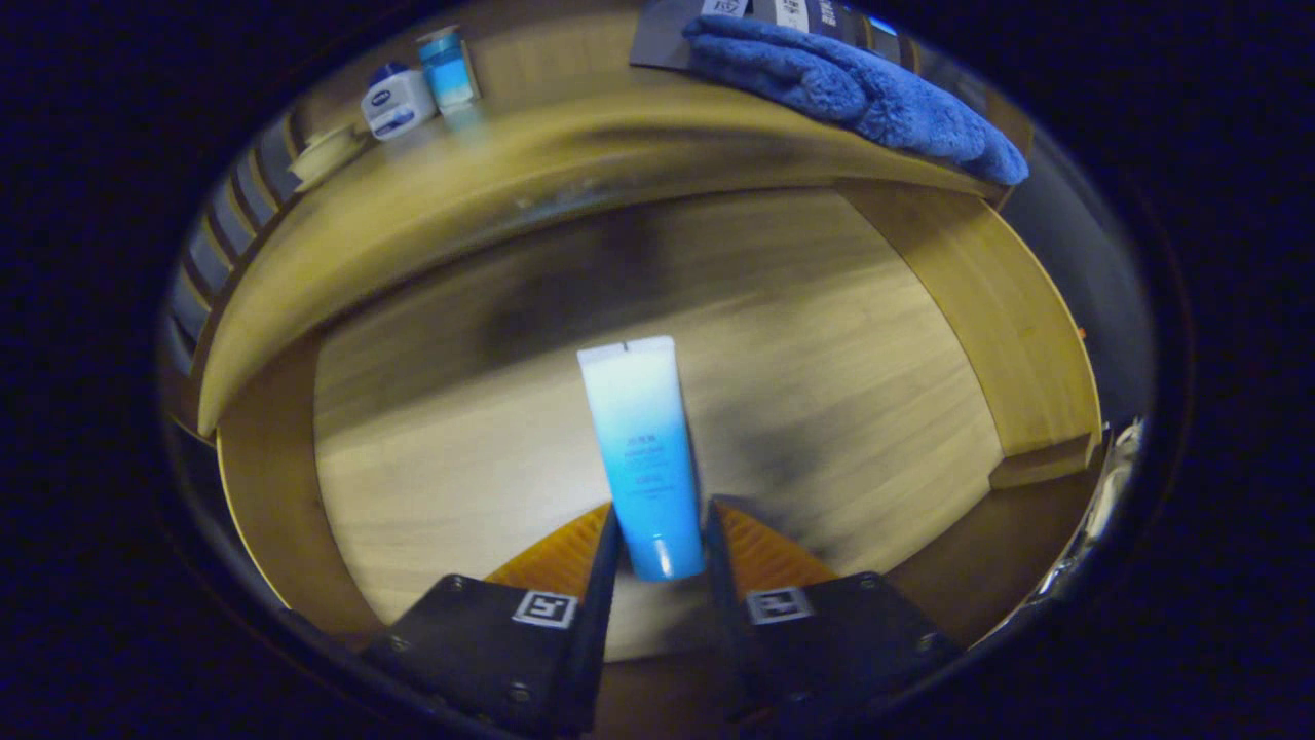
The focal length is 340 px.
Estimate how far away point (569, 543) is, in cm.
10.8
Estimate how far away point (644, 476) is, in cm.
12.6
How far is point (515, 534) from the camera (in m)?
0.144
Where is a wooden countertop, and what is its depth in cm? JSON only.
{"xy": [575, 154], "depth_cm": 5.9}
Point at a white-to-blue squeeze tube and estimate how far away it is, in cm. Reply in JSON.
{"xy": [642, 442], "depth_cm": 12.5}
